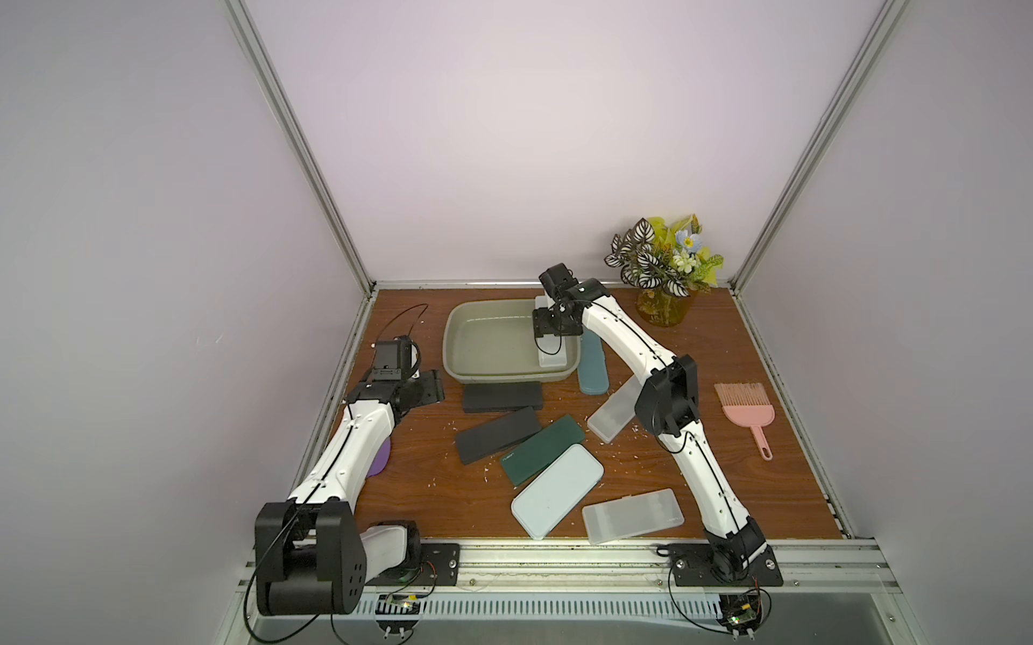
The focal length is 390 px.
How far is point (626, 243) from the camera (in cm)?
97.8
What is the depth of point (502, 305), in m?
1.181
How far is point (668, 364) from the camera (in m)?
0.640
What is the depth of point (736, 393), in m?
0.976
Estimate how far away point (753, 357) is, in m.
1.074
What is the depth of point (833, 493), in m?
0.881
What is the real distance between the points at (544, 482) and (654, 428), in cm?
30.1
